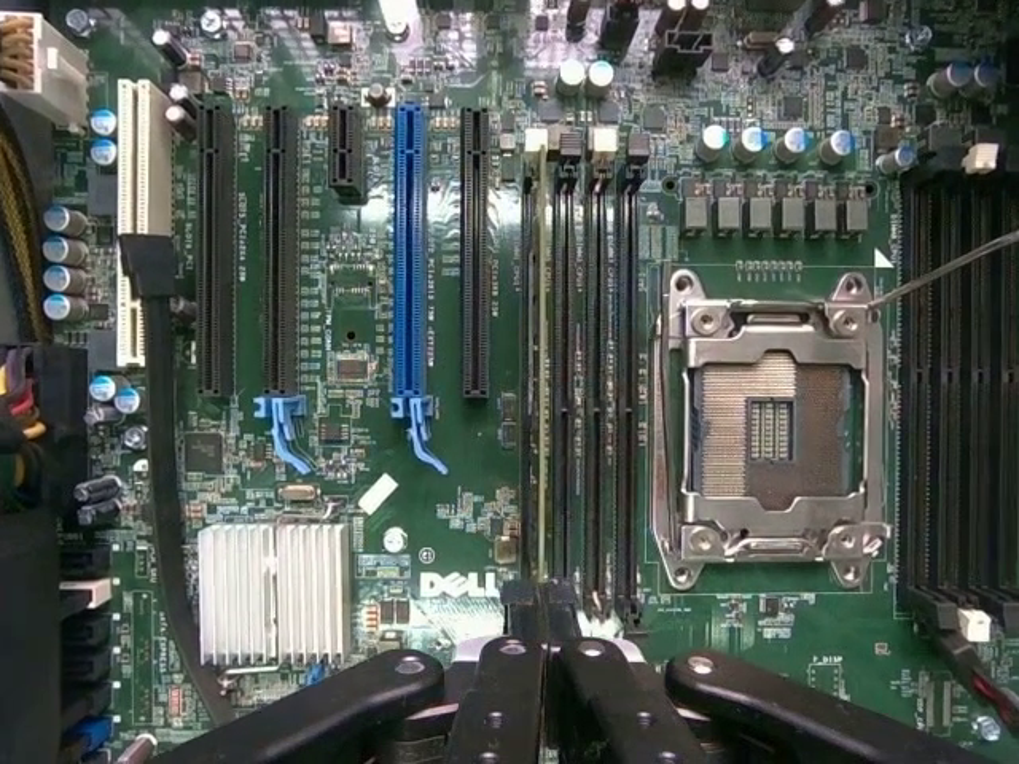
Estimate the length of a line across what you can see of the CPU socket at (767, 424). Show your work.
Physical span ≈ 8.3 cm
Edges: (765, 301), (770, 561)
Apparent span = √((770 − 765)² + (561 − 301)²) = 260 px
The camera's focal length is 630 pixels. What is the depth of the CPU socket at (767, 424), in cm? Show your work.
Depth = focal length × physical span ÷ apparent span = 630 × 8.3 ÷ 260 = 20.1 cm
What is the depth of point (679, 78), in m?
0.202
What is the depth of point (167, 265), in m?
0.182
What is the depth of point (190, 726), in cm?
19.9
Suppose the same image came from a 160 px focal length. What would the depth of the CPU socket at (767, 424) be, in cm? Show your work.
Depth = focal length × physical span ÷ apparent span = 160 × 8.3 ÷ 260 = 5.1 cm
